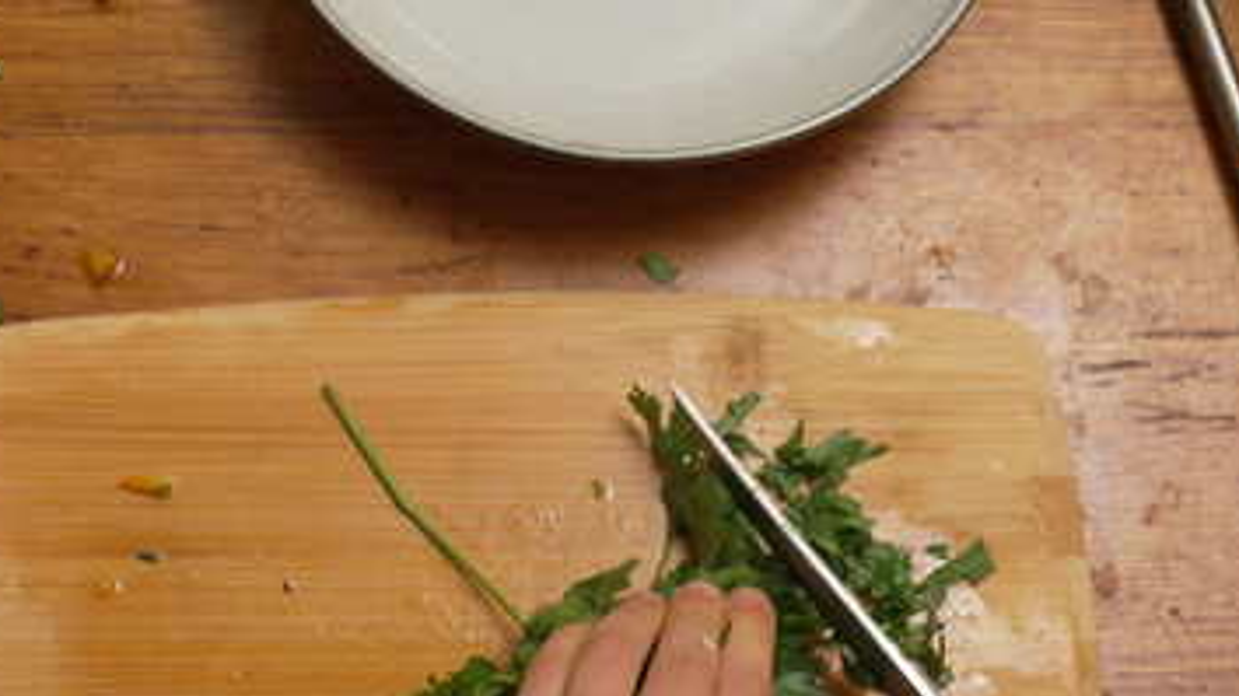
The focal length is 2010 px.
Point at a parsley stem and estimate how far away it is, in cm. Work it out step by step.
Position in the image: (414, 508)
Edge pixels: (323, 386), (516, 624)
Size in the image = √((516 - 323)² + (624 - 386)²) = 306 px
Physical size ≈ 10.0 cm
Distance from the camera = focal length · physical size / size in the image = 2010 · 10.0 / 306 = 65.7 cm
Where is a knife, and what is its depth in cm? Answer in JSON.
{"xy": [859, 627], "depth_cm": 62.8}
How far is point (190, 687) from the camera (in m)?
0.650
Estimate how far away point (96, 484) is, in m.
0.663
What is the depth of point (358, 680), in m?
0.652
